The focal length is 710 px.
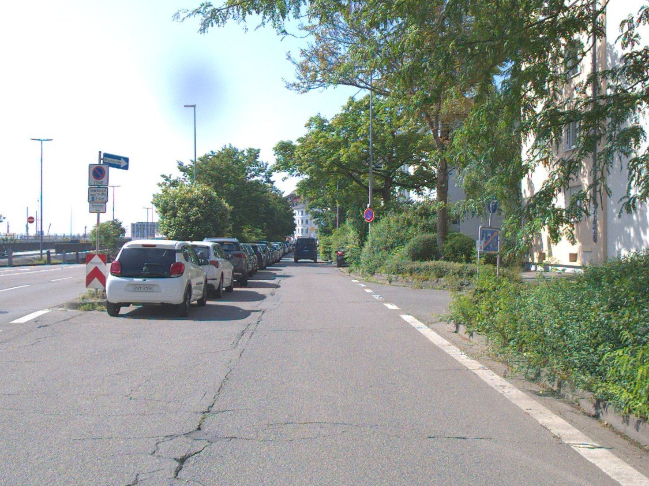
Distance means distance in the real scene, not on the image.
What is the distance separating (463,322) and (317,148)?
2445 centimetres

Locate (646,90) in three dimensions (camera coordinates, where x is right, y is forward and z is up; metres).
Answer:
(3.67, 8.11, 1.66)

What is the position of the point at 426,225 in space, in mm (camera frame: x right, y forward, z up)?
(4477, 31360, 729)

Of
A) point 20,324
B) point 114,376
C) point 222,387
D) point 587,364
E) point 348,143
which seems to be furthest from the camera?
point 348,143

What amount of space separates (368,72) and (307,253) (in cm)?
4602

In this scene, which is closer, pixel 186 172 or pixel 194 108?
pixel 194 108

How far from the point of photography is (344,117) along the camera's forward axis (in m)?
36.8

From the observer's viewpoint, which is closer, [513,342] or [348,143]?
[513,342]

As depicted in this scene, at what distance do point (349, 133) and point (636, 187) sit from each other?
97.1 feet

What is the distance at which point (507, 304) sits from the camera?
32.6 ft

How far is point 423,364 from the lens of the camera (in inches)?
351

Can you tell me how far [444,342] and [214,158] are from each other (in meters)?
41.0

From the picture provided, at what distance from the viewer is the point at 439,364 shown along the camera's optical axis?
900 cm

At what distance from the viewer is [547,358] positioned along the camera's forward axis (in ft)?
24.8

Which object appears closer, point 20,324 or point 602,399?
point 602,399

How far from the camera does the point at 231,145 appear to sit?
179ft

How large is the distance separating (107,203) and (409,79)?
337 inches

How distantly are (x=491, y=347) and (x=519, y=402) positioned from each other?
3.37 metres

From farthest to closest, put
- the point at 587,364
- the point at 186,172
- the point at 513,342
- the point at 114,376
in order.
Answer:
the point at 186,172 → the point at 513,342 → the point at 114,376 → the point at 587,364

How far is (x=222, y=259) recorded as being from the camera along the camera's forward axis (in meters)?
19.6

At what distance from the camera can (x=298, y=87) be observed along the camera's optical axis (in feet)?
87.9

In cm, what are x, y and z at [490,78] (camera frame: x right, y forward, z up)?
(260, 1117, 246)

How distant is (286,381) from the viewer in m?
7.90
